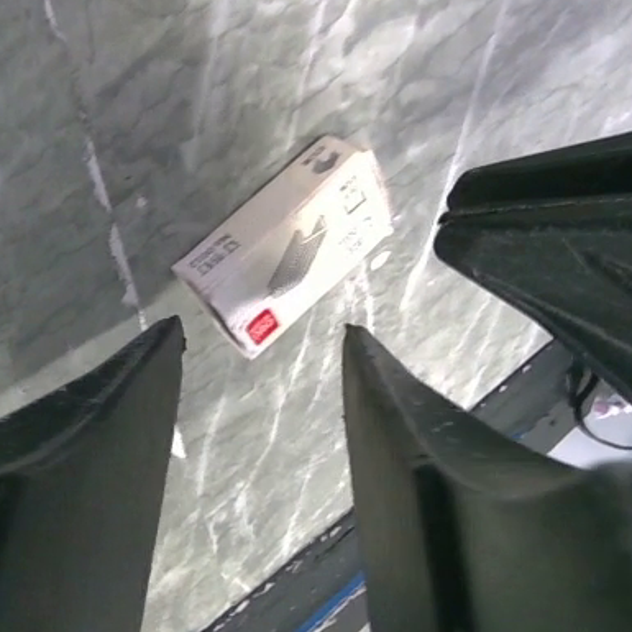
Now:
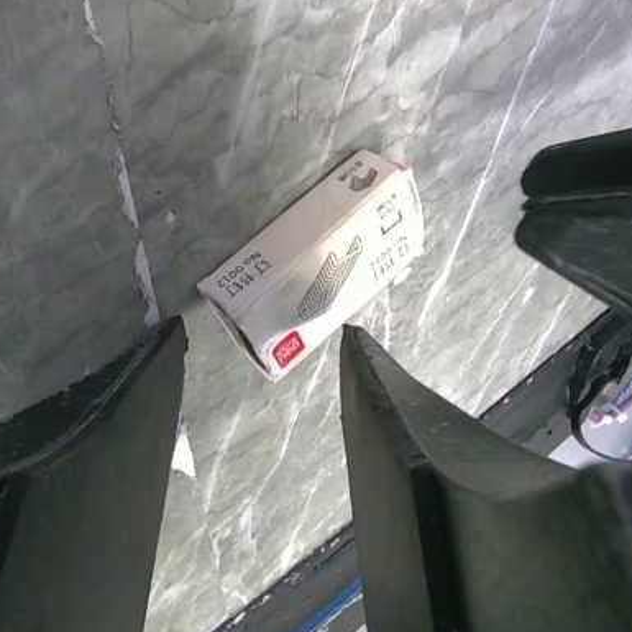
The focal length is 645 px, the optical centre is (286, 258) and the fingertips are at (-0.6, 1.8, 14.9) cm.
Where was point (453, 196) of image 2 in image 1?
[424, 181]
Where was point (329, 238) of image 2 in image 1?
[294, 218]
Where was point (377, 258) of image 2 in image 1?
[344, 238]
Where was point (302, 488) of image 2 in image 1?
[296, 474]
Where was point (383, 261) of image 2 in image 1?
[351, 241]
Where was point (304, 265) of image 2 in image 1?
[271, 243]
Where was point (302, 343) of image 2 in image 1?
[276, 321]
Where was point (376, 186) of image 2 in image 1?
[337, 167]
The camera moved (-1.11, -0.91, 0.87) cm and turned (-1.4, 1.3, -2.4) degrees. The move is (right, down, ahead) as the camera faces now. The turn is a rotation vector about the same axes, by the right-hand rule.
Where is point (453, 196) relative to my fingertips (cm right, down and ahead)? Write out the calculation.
Match in image 1: (424, 181)
Lens distortion: small
Without the rotation = (424, 181) rotated by (1.4, -1.3, 2.4) degrees = (413, 171)
Disparity in x = 413 − 453 = -40 px
Pixels from centre = 413 − 286 = 127 px
Depth = (focal length × move right − pixels from centre × move ahead) / disparity = (645 × (-1.11) − 127 × 0.87) / (-40) = (-715.95 − 110.49) / (-40) = -826.44 / (-40) = 20.7 cm
Right of the camera = (x − centre x) × depth / focal length = (453 − 286) × 20.7 / 645 = 5.4 cm
Down from the camera = (y − centre y) × depth / focal length = (196 − 258) × 20.7 / 645 = -2.0 cm
From the fingertips = (right, down, depth) − fingertips = (5.4, -2.0, 20.7) − (-0.6, 1.8, 14.9) = (6.0, -3.8, 5.8) cm
Between the fingers? no
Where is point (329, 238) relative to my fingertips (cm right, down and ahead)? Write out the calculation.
Match in image 1: (294, 218)
Lens distortion: small
Without the rotation = (294, 218) rotated by (1.4, -1.3, 2.4) degrees = (281, 202)
Disparity in x = 281 − 329 = -48 px
Pixels from centre = 281 − 286 = -5 px
Depth = (focal length × move right − pixels from centre × move ahead) / disparity = (645 × (-1.11) − (-5) × 0.87) / (-48) = (-715.95 − (-4.35)) / (-48) = -711.6 / (-48) = 14.8 cm
Right of the camera = (x − centre x) × depth / focal length = (329 − 286) × 14.8 / 645 = 1.0 cm
Down from the camera = (y − centre y) × depth / focal length = (238 − 258) × 14.8 / 645 = -0.5 cm
From the fingertips = (right, down, depth) − fingertips = (1.0, -0.5, 14.8) − (-0.6, 1.8, 14.9) = (1.6, -2.3, -0.1) cm
Between the fingers? no
